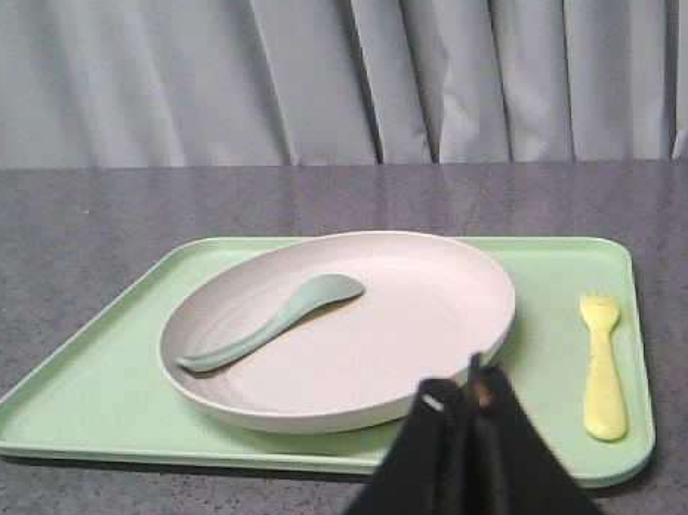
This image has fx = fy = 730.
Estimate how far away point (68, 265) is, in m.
0.642
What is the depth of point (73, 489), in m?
0.385
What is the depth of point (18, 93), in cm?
87.7
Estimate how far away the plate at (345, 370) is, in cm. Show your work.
Real size ≈ 21.7 cm
Edge pixels: (168, 380), (512, 284)
Apparent size = √((512 − 168)² + (380 − 284)²) = 357 px
Distance = focal length × real size ÷ apparent size = 730 × 21.7 ÷ 357 = 44.4 cm
